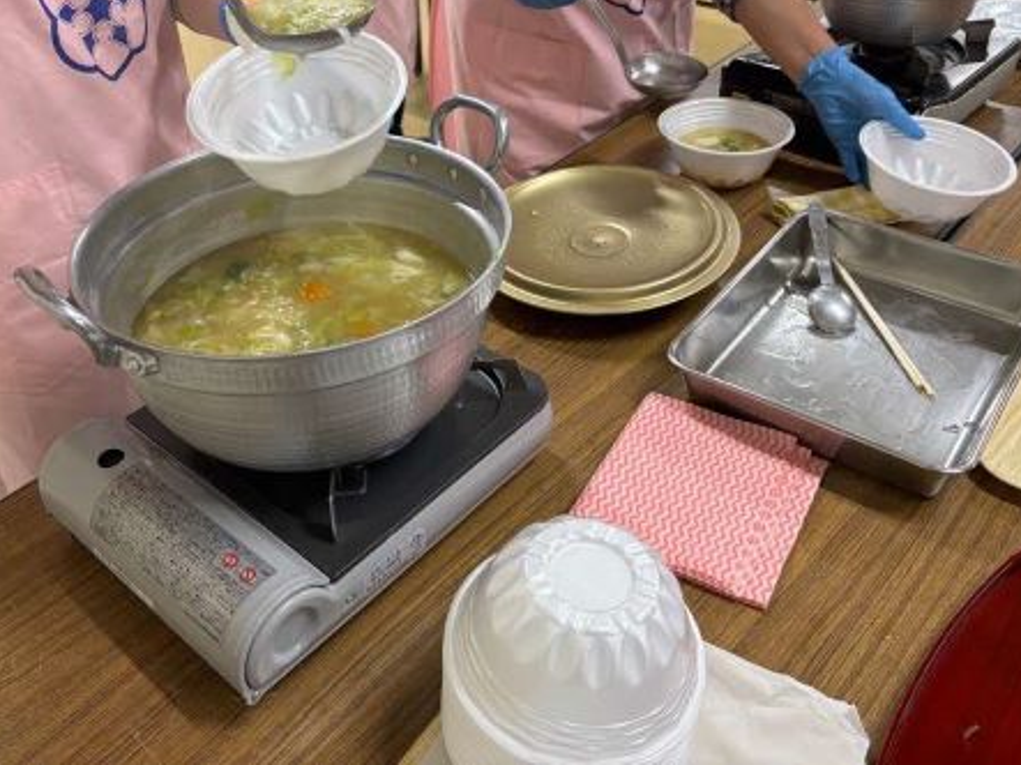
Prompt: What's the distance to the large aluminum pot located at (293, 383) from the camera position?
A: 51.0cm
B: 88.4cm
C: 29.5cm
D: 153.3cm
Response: B

